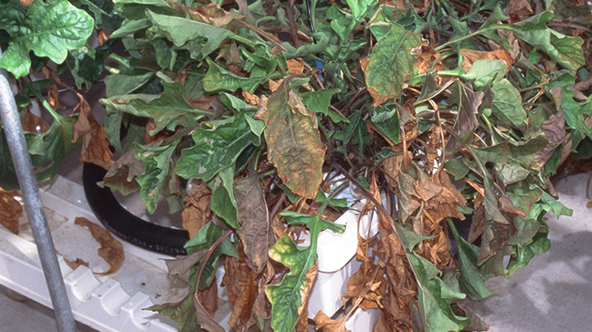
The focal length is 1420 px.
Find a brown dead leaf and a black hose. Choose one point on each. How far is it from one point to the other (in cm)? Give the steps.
Brown dead leaf: pixel (90, 137), depth ≈ 259.0 cm
Black hose: pixel (127, 219), depth ≈ 267.9 cm
Gap across the image ≈ 16.1 cm
Depth gap = 267.9 - 259.0 = 8.9 cm
Total distance = sqrt(gap across the image^2 + depth gap^2) = sqrt(16.1^2 + 8.9^2) = 18.4 cm
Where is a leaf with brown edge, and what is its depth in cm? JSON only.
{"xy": [293, 140], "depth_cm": 209.1}
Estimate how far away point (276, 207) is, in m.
2.230
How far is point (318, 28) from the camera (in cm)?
229.3
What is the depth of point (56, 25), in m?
2.443
